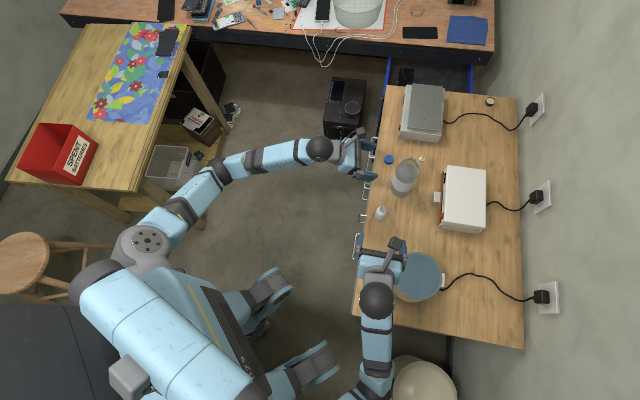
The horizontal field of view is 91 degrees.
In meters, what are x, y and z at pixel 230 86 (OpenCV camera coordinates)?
(-0.665, -0.844, 2.338)

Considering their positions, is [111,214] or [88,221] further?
[88,221]

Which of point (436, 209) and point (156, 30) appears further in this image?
point (156, 30)

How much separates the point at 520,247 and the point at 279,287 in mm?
888

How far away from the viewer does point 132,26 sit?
5.226 feet

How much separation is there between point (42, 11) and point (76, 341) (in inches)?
106.62

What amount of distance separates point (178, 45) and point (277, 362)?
166.0 centimetres

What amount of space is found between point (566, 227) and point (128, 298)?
3.351 ft

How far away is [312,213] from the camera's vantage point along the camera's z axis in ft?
6.307

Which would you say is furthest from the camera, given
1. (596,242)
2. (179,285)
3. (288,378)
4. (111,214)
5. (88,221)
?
(88,221)

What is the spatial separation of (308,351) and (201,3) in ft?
5.481

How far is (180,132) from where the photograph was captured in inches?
82.35

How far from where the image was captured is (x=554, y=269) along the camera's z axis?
86.0cm

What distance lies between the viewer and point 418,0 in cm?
152.6

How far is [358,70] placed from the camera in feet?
7.582

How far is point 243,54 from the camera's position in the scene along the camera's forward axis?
96.37 inches

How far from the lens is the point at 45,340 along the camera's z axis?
51.6 centimetres

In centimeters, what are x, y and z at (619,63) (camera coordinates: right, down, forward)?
(70.6, -32.2, 74.1)

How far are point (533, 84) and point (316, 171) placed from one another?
3.983 ft

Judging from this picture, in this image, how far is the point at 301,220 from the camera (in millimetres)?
1911

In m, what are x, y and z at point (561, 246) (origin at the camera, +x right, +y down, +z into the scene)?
(0.649, 0.125, 0.846)

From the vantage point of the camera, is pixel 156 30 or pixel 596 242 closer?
pixel 596 242

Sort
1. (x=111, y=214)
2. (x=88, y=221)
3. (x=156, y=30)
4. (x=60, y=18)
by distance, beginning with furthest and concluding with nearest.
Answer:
(x=60, y=18) > (x=88, y=221) > (x=111, y=214) > (x=156, y=30)
